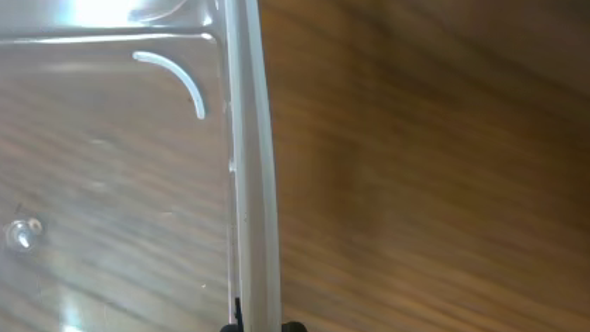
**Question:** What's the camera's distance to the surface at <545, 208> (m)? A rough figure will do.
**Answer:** 0.19 m.

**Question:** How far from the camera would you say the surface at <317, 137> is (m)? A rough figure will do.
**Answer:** 0.19 m.

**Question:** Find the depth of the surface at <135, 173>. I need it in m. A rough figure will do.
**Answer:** 0.18 m.

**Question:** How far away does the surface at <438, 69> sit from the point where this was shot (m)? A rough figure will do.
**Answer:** 0.19 m.

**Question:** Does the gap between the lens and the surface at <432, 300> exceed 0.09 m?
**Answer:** Yep.

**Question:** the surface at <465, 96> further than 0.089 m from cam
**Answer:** Yep.

